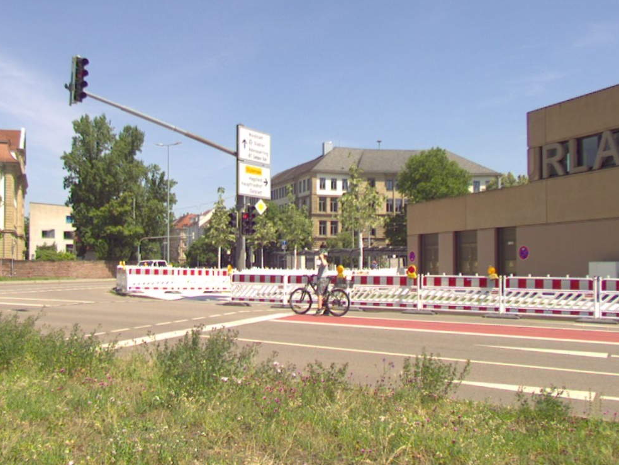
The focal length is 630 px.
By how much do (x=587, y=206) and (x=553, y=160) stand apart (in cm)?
247

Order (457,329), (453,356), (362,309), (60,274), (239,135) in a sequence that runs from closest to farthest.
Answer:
(453,356), (457,329), (362,309), (239,135), (60,274)

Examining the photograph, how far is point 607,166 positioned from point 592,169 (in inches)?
22.2

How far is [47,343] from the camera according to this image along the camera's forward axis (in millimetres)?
7801

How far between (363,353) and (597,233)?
686 inches

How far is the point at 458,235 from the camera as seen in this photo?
1275 inches

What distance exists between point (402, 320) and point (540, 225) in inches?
534

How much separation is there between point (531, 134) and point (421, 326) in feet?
53.1

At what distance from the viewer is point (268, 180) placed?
76.0 feet

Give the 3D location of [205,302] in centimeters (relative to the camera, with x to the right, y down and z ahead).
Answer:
(-399, 257, 2352)

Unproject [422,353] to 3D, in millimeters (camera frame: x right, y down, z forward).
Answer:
(1808, 1919, 10513)

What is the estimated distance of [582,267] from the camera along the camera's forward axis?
25144 millimetres

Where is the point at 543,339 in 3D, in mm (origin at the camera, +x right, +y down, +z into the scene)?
(4219, 1915, 12060)

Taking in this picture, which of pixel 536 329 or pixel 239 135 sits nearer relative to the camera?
pixel 536 329

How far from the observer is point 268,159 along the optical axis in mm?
23198

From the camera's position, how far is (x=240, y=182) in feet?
72.0

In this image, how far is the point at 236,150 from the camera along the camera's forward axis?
21.7 meters

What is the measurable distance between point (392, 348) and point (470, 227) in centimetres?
2109

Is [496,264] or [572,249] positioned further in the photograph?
[496,264]

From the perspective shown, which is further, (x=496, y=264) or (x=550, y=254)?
(x=496, y=264)

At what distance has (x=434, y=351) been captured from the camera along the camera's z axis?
34.6 ft

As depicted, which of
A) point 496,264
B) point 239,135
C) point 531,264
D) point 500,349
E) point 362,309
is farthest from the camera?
point 496,264

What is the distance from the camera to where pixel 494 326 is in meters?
14.5
